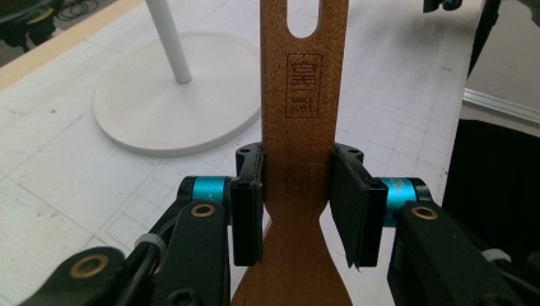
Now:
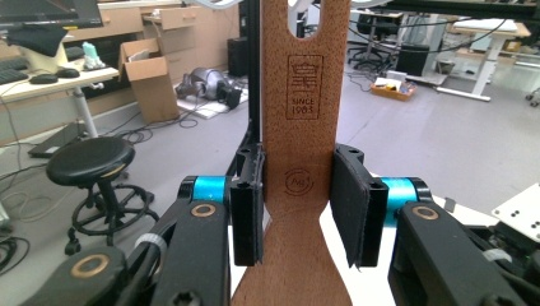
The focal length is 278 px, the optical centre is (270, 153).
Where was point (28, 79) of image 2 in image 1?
out of view
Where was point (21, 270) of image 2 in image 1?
out of view
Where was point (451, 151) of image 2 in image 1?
out of view
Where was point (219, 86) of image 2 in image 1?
out of view
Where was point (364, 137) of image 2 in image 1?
out of view
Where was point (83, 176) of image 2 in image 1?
[4, 23]
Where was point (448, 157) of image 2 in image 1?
out of view
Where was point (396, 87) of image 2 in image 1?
out of view
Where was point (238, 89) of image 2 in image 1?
out of view
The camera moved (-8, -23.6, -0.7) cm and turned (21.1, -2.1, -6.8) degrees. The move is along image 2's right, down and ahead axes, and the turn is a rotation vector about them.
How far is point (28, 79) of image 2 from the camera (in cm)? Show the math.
Match in image 1: out of view, so can't triangulate
Depth by eye ≈ 121.6 cm
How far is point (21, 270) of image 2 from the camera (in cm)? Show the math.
Match in image 1: out of view, so can't triangulate
Depth by eye ≈ 112.7 cm
